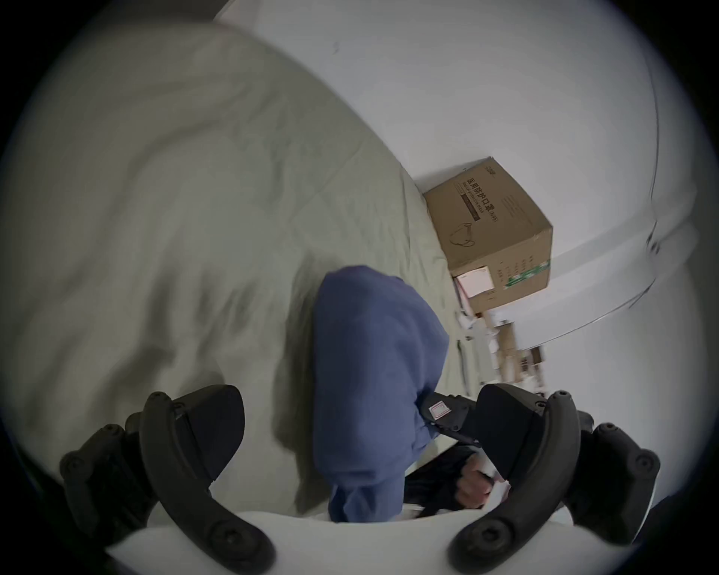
Camera-to-surface at <486, 286> range in centimeters? Answer in JSON. Answer: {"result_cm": 91.9}
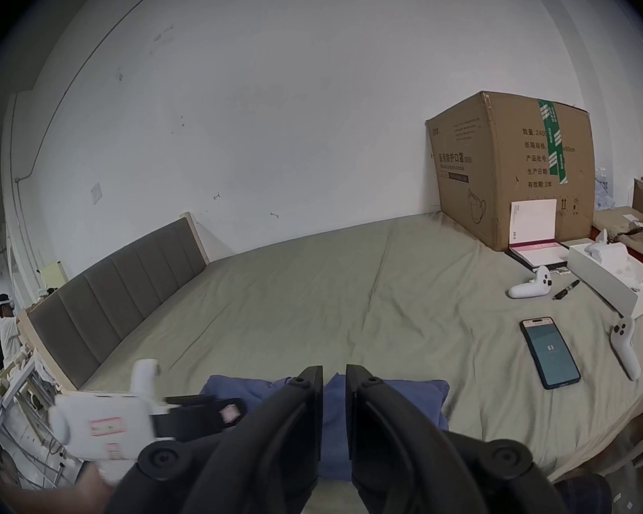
Camera-to-surface at <322, 332> range in centimeters? Answer in JSON. Answer: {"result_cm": 47.6}
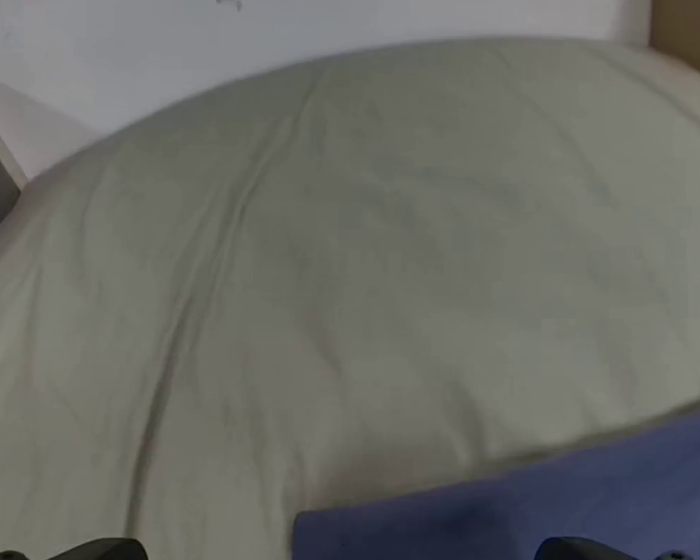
Camera-to-surface at <538, 552> range in centimeters? Answer in JSON. Answer: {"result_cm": 8.5}
